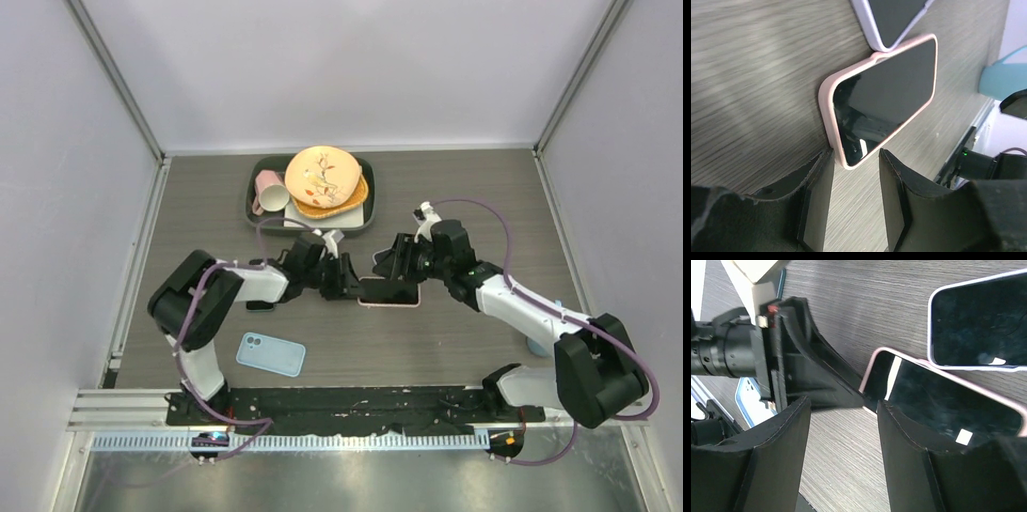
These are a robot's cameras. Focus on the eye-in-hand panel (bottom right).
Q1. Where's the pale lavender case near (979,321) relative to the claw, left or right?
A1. Right

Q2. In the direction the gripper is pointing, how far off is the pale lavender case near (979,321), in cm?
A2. 7.0 cm

